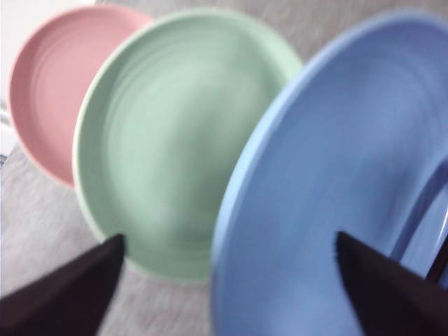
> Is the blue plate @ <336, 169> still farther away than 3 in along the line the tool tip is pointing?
No
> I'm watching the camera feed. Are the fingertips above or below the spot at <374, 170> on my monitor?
In the camera image, the fingertips are below the spot at <374, 170>.
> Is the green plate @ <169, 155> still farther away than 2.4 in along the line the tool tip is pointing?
Yes
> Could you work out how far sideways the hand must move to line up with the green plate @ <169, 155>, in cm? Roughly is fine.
Around 5 cm left.
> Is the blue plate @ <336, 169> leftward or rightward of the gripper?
The blue plate @ <336, 169>? right.
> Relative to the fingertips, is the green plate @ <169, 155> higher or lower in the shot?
The green plate @ <169, 155> is higher in the shot.
